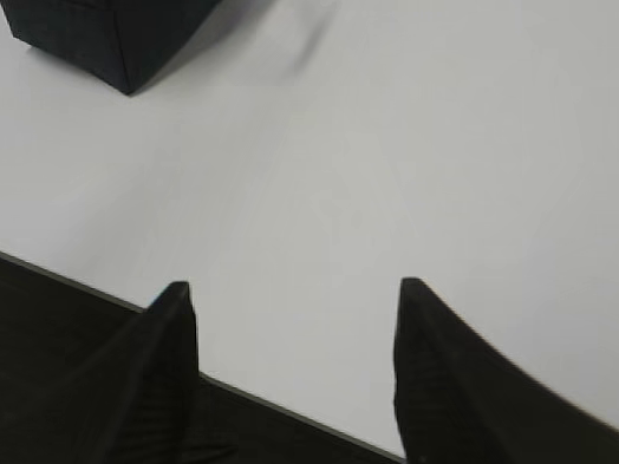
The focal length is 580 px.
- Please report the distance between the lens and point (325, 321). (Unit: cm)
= 38.2
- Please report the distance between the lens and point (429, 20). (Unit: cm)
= 52.3
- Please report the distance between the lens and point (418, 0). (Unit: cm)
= 53.5
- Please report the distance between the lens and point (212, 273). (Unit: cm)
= 39.4
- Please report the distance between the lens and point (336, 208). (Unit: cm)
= 42.3
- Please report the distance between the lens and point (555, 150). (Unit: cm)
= 45.8
